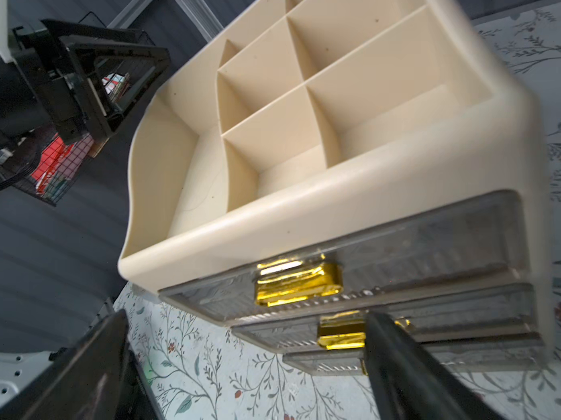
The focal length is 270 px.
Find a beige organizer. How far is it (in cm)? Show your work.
Pixel: (347, 116)
Opposite edges: (154, 97), (543, 153)
Size in pixels = sqrt((543 - 154)**2 + (153 - 97)**2) = 393 px
Real size ~ 25.1 cm
Distance from the camera = focal length * real size / size in pixels = 270 * 25.1 / 393 = 17.2 cm
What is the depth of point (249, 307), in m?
0.167
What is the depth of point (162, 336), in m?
0.486
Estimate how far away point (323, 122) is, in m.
0.154
